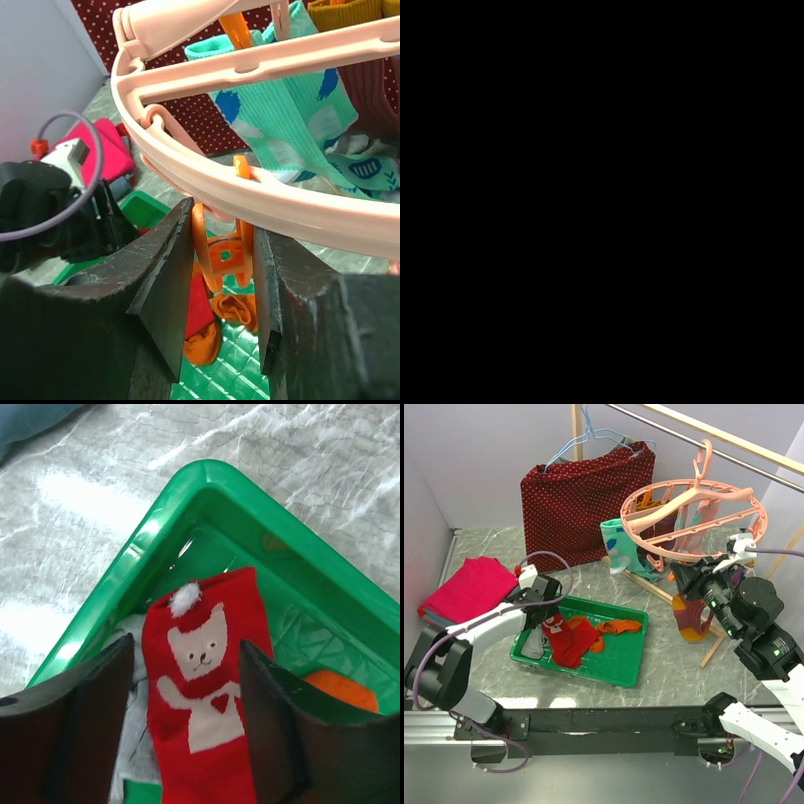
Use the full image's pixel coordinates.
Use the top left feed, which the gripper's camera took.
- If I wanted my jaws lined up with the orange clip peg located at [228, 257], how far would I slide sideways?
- right 0.2 cm
